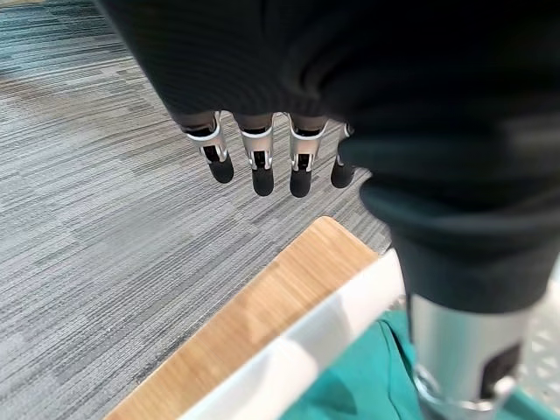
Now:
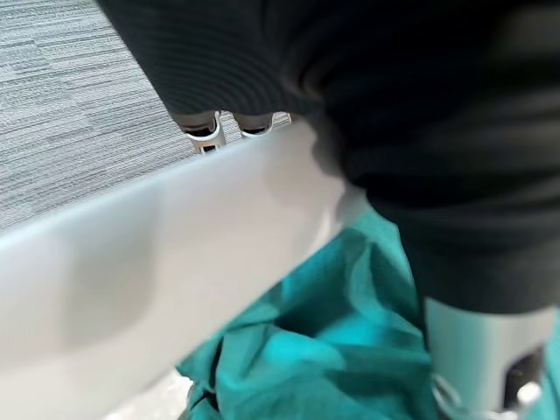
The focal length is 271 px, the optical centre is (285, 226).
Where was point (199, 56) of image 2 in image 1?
on the gripper
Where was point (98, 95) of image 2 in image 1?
[79, 216]
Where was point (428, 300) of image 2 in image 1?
on the gripper
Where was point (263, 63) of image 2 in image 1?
on the gripper
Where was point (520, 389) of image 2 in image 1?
on the gripper
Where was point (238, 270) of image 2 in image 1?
out of view
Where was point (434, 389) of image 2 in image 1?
on the gripper
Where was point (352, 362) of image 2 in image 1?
out of view
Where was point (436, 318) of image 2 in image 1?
on the gripper
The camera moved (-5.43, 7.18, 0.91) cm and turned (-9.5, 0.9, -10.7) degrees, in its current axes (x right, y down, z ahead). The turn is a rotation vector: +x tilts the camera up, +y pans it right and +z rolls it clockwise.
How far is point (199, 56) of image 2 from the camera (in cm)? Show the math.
In image 1: it moves with the camera, so can't triangulate
Depth by eye ≈ 7.0 cm
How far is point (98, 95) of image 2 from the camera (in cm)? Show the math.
In image 1: (79, 216)
Lens distortion: small
With the camera's turn undone = (79, 216) rotated by (9.5, -0.9, 10.7) degrees = (75, 129)
Disparity in y = 129 − 95 = 34 px
Pixels from centre = 129 − 226 = -97 px
Depth = (focal length × move down − pixels from centre × move ahead) / disparity = (271 × 7.18 − (-97) × 0.91) / 34 = (1945.78 − (-88.27)) / 34 = 2034.05 / 34 = 59.8 cm
